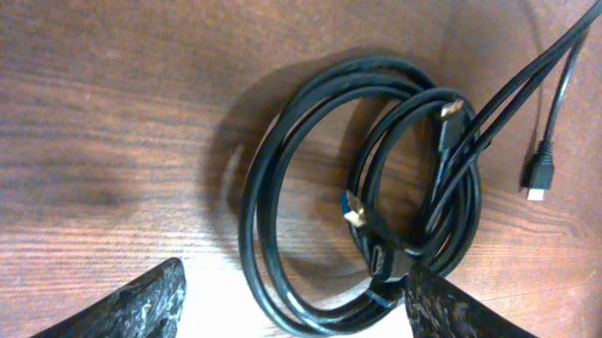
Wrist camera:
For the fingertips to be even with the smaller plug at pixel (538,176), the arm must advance 6.5 in.
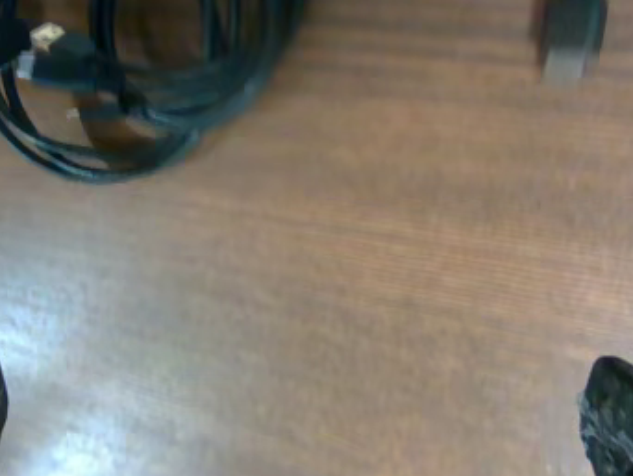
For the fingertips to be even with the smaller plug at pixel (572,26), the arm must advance 6.1 in.
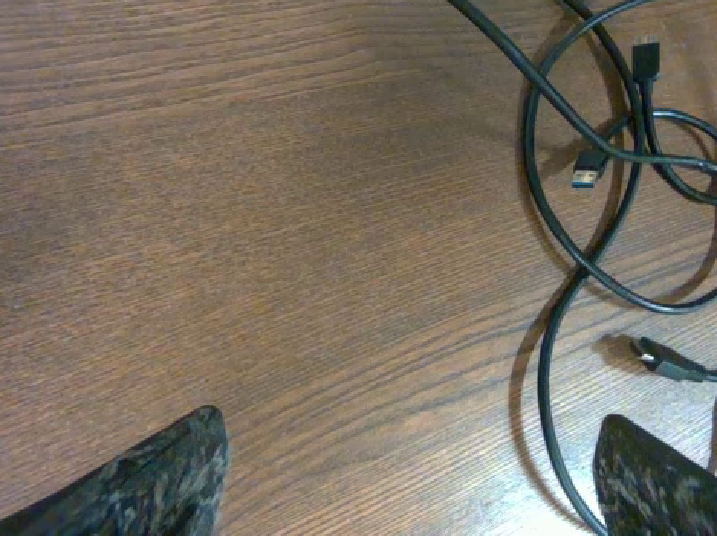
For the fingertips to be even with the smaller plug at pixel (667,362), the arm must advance 5.8 in.
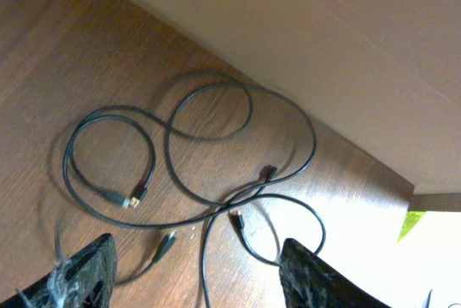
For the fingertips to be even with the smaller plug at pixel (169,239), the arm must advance 9.6 in.
